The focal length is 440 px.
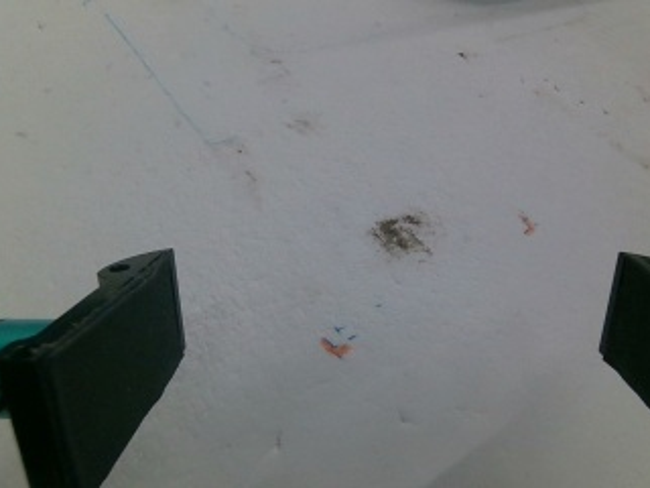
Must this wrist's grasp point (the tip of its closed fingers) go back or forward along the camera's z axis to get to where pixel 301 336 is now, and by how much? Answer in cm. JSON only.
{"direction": "forward", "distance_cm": 2.3}

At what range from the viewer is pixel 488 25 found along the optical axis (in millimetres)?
299

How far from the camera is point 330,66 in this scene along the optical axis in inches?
9.35

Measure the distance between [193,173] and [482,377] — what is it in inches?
5.03

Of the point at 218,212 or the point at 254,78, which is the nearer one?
the point at 218,212

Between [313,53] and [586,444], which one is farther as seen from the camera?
[313,53]

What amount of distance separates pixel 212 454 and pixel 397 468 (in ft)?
0.156

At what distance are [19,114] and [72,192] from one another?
0.055m

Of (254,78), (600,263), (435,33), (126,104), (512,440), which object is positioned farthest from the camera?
(435,33)

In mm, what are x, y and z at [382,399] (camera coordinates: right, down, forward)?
(17, 44, 125)

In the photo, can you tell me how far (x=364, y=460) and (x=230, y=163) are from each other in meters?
0.121

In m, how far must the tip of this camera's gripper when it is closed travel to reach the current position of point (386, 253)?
0.048

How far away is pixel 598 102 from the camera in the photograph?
0.815ft

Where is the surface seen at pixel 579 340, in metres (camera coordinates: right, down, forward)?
(0.086, 0.033, 0.144)

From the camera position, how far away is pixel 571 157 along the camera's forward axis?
21.0cm

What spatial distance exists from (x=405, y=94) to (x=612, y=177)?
4.30 inches

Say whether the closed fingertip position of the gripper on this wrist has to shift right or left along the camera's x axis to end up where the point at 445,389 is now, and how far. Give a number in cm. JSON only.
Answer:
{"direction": "right", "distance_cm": 2.0}

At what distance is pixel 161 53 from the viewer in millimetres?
227

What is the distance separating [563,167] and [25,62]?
25.8 cm

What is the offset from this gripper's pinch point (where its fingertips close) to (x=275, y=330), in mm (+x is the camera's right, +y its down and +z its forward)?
(-31, 20, 24)

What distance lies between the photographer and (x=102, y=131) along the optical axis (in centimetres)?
18.5

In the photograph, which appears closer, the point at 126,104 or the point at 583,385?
the point at 583,385

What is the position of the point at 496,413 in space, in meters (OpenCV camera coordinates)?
(0.050, 0.050, 0.126)

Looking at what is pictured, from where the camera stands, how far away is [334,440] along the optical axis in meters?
0.117

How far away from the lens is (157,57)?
0.224 meters

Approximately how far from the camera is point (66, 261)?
0.143 meters

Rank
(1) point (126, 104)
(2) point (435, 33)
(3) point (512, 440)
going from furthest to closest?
(2) point (435, 33) > (1) point (126, 104) > (3) point (512, 440)
